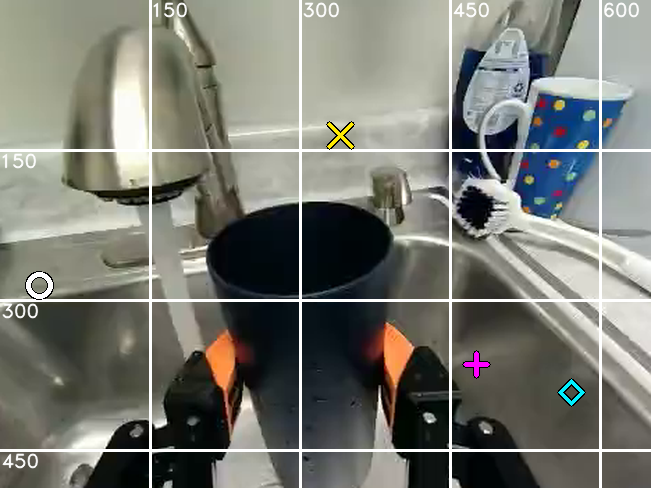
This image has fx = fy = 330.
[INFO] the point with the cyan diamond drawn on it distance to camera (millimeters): 275
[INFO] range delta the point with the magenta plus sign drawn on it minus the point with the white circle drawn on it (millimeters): 69
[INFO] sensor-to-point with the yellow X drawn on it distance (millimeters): 443
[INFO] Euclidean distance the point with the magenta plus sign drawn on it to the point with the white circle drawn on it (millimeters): 478
